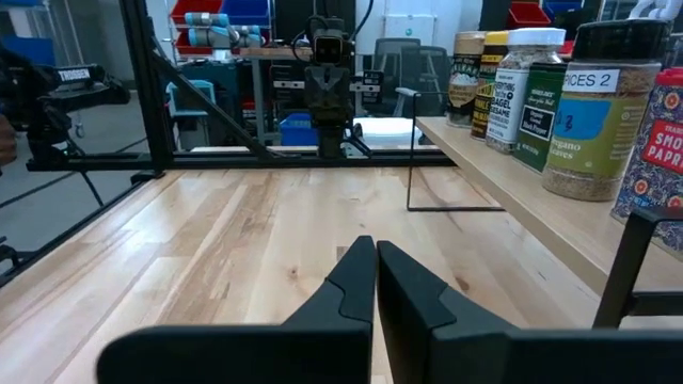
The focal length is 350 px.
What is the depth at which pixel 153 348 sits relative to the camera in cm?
3.5

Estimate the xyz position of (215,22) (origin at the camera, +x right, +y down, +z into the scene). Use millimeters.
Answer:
(-908, -1228, 2440)

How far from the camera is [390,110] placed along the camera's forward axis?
9.296ft

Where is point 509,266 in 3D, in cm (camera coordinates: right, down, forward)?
(20.0, 8.5, 40.9)

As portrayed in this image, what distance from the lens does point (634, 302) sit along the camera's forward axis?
0.136 meters

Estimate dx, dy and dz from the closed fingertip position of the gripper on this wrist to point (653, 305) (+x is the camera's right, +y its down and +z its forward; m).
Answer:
(0.113, 0.025, 0.026)

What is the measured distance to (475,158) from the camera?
31.0 centimetres

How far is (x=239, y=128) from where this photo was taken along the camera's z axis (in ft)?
2.409

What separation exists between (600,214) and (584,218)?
12 mm

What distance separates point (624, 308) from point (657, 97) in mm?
109

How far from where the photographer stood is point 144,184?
665 mm

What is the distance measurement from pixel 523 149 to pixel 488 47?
4.99 inches

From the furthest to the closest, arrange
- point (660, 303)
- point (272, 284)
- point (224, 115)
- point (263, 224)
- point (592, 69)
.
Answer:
point (224, 115) → point (263, 224) → point (272, 284) → point (592, 69) → point (660, 303)

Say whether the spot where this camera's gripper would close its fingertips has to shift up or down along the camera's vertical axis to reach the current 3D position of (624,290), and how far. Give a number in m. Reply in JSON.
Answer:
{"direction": "down", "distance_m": 0.020}

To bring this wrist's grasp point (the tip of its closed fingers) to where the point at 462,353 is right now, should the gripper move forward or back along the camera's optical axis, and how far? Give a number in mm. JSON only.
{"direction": "back", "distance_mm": 62}

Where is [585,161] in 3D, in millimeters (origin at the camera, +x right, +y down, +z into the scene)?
(149, -21, 209)

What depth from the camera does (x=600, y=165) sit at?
0.205 metres

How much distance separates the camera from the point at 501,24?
3.720 m

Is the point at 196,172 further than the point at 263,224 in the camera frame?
Yes

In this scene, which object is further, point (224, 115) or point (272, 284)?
point (224, 115)

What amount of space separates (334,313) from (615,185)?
0.739 ft

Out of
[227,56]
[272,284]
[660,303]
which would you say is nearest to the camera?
[660,303]

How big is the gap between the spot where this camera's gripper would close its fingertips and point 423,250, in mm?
352

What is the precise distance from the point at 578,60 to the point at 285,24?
354.9 centimetres

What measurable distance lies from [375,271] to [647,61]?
0.209 metres

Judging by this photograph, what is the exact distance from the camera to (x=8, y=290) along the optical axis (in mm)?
365

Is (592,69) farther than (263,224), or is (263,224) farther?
(263,224)
